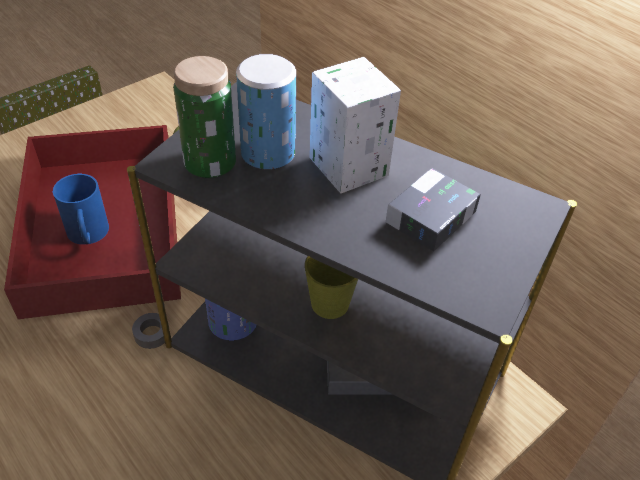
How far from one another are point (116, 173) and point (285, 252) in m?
0.54

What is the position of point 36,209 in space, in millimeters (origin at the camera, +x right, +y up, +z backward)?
(-526, 57, -1281)

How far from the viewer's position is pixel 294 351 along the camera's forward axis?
1.07 m

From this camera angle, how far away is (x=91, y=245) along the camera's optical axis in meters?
1.22

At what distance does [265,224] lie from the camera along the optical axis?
2.513ft

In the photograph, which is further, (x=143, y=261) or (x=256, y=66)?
(x=143, y=261)

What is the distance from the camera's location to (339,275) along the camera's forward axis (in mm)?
911

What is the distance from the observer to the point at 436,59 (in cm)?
132.0

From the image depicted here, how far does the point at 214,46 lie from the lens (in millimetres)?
3435

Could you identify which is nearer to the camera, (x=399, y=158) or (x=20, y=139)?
(x=399, y=158)

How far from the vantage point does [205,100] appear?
73.1 cm

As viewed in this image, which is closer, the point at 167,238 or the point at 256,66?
the point at 256,66

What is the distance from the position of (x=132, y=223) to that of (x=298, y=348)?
16.25 inches

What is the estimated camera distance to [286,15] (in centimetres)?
163.5

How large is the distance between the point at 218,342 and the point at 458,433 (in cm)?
38.7

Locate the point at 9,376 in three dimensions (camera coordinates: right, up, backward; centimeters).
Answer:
(-46.8, -20.6, -104.0)

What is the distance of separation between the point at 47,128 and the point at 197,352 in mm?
678
